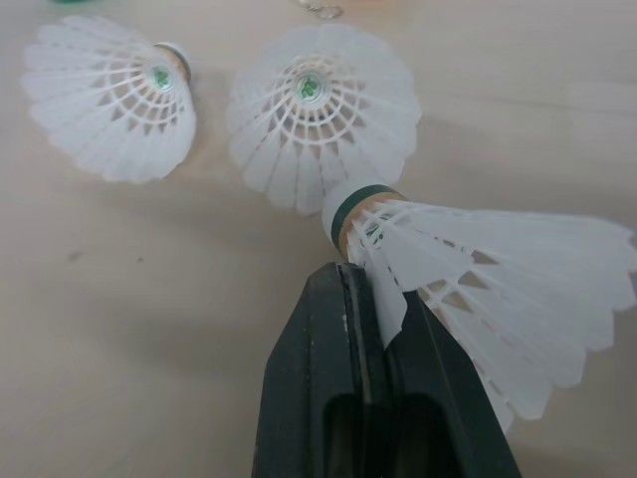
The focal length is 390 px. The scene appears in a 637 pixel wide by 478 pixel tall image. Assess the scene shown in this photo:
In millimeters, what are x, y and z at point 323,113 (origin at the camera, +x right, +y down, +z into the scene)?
(2, -47, 147)

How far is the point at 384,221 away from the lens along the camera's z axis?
9.5cm

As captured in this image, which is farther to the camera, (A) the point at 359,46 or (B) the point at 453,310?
(A) the point at 359,46

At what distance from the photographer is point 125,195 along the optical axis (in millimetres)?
152

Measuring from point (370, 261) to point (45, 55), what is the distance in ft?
0.500

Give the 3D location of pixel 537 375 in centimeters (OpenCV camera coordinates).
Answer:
(4.8, 3.0, 8.5)

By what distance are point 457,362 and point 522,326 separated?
0.092ft

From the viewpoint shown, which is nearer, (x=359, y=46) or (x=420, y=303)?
(x=420, y=303)

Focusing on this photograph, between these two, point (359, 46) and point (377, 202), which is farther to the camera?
point (359, 46)

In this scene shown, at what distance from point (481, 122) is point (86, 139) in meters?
0.155

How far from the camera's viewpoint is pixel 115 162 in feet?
0.499

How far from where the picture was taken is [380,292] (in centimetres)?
7.4

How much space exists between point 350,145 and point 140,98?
0.087 m

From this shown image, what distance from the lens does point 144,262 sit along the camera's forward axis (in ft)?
0.448

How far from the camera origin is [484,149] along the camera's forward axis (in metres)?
0.151

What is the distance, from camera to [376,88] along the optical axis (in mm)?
145

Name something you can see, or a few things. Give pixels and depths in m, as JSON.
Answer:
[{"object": "shuttlecock", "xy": [489, 269], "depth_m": 0.085}]

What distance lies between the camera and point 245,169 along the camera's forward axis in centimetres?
15.0
